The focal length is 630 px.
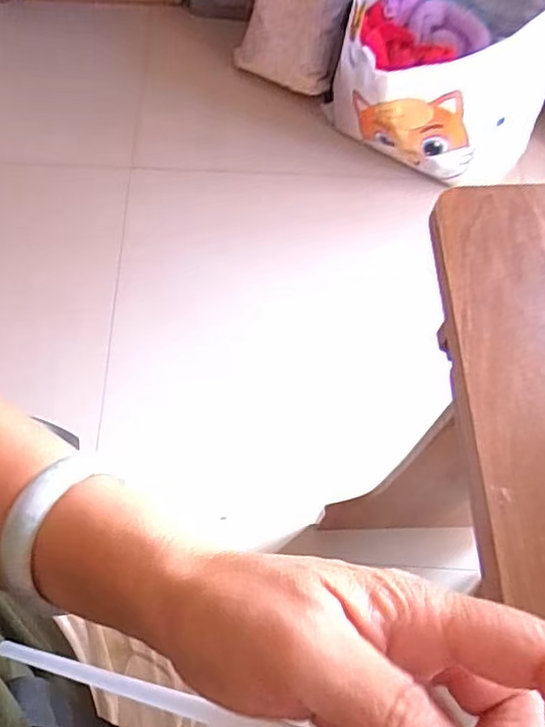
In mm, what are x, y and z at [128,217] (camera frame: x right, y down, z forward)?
(-294, -282, 1300)

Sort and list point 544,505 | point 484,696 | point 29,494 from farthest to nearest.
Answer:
point 544,505 > point 29,494 > point 484,696

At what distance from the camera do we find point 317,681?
0.15 meters

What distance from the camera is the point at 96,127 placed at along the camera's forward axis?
51.98 inches

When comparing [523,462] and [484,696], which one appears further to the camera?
[523,462]

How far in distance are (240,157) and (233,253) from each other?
18.5 centimetres

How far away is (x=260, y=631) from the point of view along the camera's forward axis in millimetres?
159

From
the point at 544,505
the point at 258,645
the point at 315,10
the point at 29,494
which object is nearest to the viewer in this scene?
the point at 258,645

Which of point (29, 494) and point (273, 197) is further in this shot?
point (273, 197)

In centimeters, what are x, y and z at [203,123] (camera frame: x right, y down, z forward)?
(-14.8, -46.8, 135.9)

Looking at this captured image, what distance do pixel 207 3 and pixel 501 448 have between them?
1.37 meters

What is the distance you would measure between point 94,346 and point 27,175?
0.36 meters

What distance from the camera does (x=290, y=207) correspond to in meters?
1.33

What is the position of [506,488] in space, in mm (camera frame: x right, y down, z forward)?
(121, 68, 342)

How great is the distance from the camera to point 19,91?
1.34m

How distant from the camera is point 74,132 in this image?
130.8cm

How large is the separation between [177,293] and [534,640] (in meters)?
1.25

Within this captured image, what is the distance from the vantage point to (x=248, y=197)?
1.34m

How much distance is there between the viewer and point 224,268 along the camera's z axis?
1.35 meters

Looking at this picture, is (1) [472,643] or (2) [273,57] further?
(2) [273,57]

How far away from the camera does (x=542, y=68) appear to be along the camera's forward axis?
1189 mm

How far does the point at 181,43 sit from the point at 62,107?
28.2 cm

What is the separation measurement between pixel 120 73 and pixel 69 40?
0.16 m
